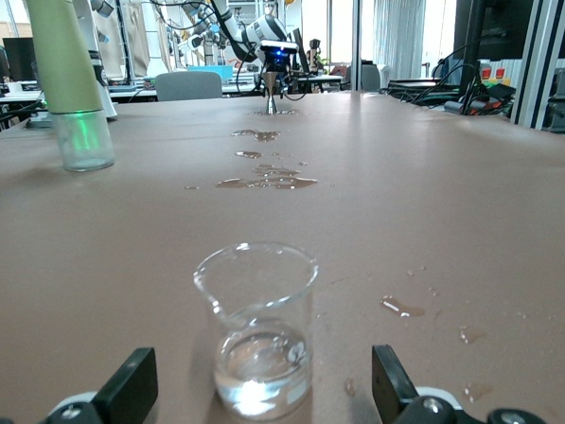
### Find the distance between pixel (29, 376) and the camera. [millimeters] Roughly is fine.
180

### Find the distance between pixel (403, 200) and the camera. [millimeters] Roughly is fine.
386

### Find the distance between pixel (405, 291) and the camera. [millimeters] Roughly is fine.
233

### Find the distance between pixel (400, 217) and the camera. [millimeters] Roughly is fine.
345

